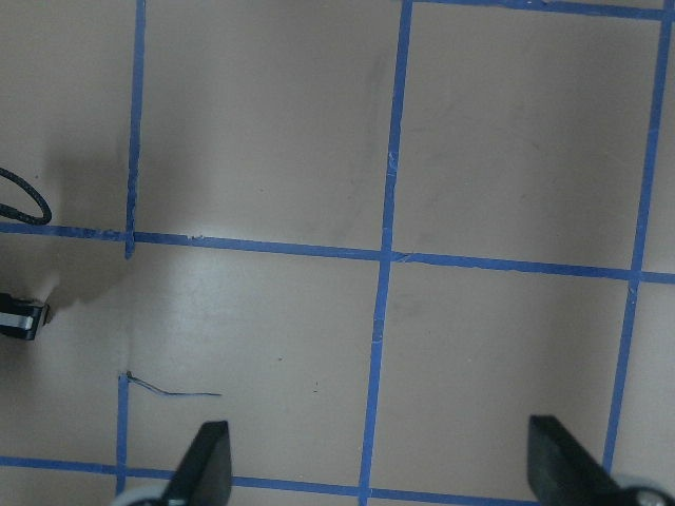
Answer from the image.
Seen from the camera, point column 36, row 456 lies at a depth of 49.6 cm.
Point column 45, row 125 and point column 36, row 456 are 33.1 cm apart.
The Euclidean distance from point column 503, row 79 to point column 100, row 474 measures 55.3 cm.
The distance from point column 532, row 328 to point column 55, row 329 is 46.7 cm.
